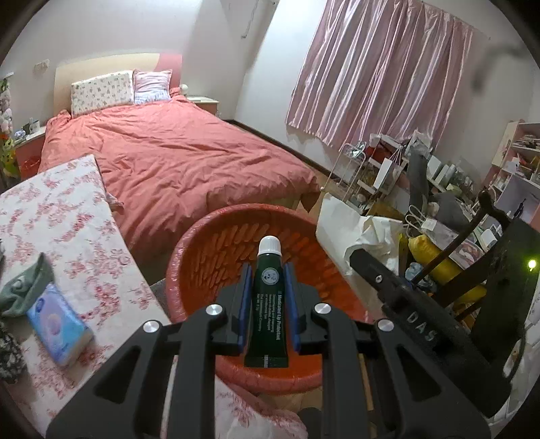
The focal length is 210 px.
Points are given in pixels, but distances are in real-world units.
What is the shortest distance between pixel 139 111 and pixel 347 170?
2.176m

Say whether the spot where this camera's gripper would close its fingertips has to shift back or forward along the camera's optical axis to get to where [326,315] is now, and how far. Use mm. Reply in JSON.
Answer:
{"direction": "back", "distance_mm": 59}

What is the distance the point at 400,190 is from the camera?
4.915 ft

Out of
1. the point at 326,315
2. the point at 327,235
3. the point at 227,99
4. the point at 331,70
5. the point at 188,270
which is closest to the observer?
the point at 326,315

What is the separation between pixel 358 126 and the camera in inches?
74.22

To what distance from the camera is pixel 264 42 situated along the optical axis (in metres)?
2.144

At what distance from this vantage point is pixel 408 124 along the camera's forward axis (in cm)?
152.3

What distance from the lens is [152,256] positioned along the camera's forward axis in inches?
22.07

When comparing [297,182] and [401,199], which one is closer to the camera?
[297,182]

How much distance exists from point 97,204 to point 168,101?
1.979 meters

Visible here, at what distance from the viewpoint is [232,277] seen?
40.4 cm

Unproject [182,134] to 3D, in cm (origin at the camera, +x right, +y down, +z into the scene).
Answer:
(-53.8, -53.4, 112.6)

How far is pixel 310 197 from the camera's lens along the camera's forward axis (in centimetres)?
129.5

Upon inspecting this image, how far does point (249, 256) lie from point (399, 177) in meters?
1.635

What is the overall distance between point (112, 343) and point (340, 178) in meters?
2.414

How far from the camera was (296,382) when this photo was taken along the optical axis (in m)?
0.151

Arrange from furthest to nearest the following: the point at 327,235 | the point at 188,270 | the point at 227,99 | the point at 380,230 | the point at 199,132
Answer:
the point at 227,99 → the point at 199,132 → the point at 188,270 → the point at 327,235 → the point at 380,230

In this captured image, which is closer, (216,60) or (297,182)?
(297,182)

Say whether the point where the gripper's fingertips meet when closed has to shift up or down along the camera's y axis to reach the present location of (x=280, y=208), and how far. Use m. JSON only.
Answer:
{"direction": "up", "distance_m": 0.054}

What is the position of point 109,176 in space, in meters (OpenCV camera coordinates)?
(-0.618, -0.168, 0.611)

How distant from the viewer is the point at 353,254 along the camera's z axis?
0.515 feet

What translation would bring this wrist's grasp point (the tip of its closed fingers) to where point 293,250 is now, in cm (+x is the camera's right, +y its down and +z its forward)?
(4.5, 2.1, 24.8)

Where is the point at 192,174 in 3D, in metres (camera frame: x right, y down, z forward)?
(-0.311, -0.187, 0.785)

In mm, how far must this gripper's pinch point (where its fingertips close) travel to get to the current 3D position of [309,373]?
137

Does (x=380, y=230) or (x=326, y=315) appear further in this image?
(x=380, y=230)

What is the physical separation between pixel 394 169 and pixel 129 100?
2.478 metres

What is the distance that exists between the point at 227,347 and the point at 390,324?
0.062 m
